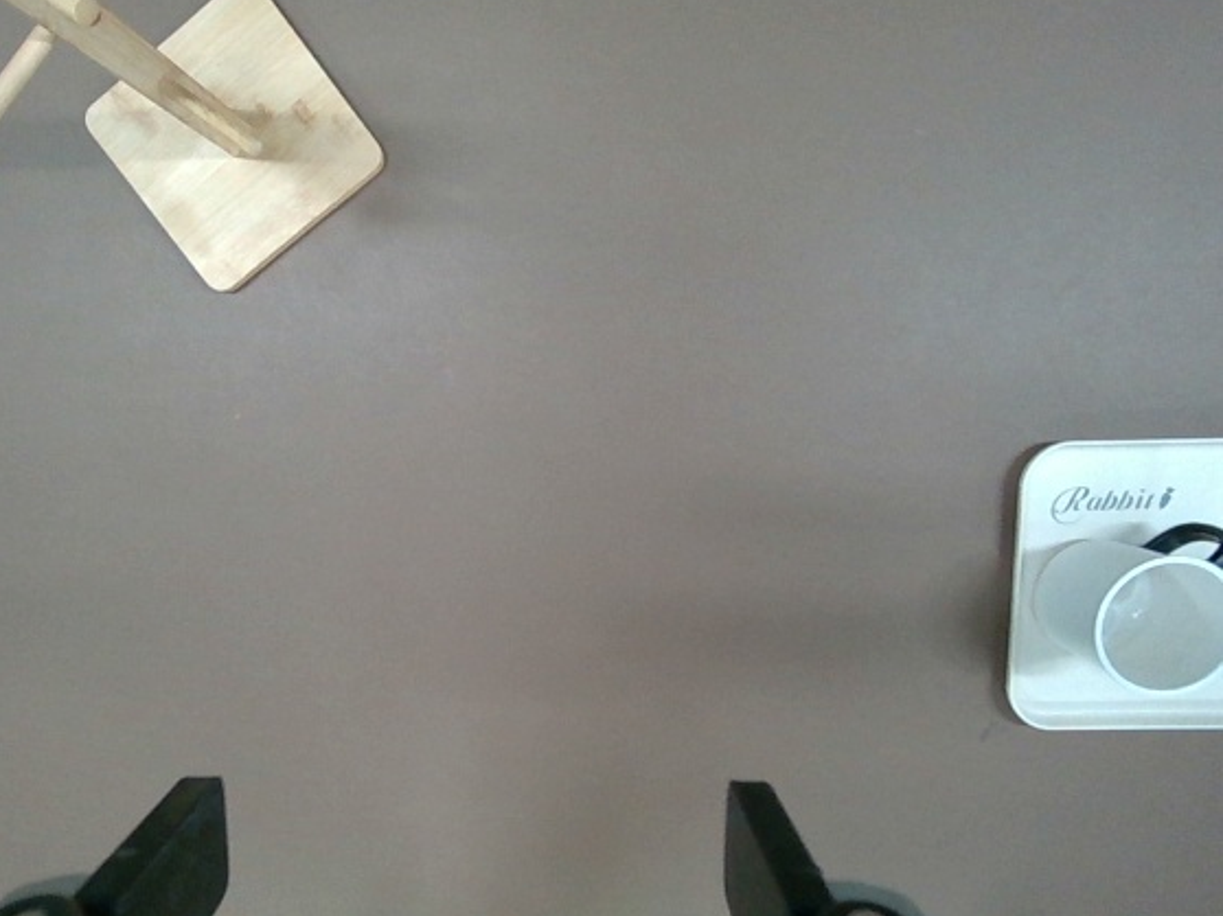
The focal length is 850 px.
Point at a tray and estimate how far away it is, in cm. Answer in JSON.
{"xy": [1083, 691], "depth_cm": 64.1}
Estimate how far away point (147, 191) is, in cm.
61.3
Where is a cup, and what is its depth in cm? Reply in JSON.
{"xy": [1138, 619], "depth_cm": 63.4}
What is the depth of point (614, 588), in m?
0.650
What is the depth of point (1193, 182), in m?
0.593
